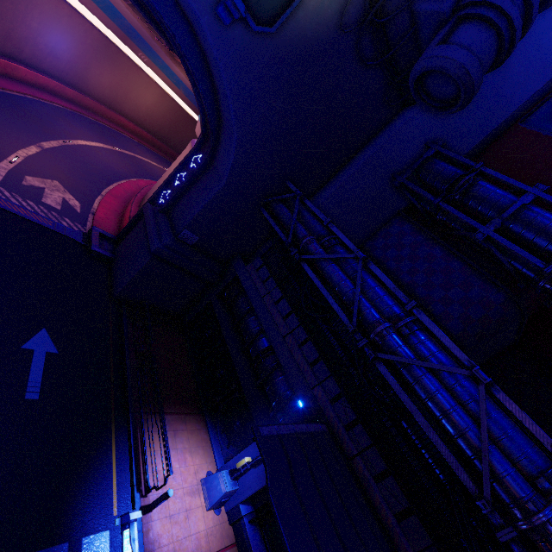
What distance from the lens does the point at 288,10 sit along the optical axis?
9.37 m

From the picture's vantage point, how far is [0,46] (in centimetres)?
2123

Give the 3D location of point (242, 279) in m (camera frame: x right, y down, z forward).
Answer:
(-1.86, 0.17, 15.48)

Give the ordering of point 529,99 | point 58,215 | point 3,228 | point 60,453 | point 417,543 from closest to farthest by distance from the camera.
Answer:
point 417,543, point 60,453, point 3,228, point 529,99, point 58,215

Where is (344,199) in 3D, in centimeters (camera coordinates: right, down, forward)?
(382, -425, 1537)

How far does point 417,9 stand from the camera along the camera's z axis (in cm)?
1109

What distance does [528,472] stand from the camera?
21.6 feet

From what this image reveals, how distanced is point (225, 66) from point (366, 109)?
24.0 feet

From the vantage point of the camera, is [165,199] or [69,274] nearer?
[69,274]

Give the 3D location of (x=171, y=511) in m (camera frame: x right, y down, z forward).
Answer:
(-3.59, 8.08, 9.45)

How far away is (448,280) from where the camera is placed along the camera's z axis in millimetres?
12633

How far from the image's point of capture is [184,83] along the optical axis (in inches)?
1512

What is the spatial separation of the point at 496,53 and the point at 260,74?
8810 mm

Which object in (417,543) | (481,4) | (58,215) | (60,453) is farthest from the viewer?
(58,215)

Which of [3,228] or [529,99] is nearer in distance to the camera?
[3,228]

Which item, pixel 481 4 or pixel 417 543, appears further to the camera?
pixel 481 4

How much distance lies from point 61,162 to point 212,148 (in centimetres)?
1375

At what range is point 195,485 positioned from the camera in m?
10.8

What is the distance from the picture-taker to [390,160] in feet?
48.3

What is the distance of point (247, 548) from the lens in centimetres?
1008

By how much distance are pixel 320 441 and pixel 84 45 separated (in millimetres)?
39167

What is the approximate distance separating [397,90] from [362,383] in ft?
46.0

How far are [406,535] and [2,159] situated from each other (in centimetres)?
2492
